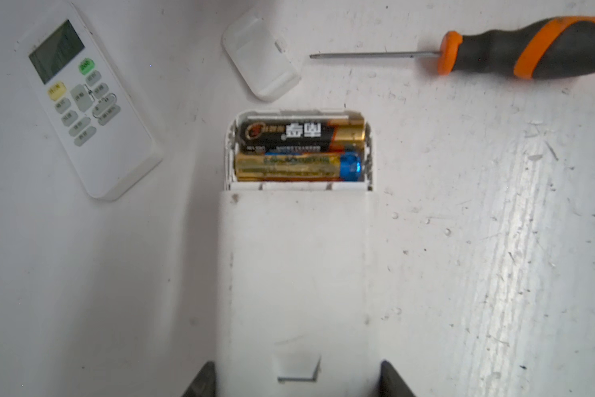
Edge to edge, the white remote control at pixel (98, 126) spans 5.4 cm.
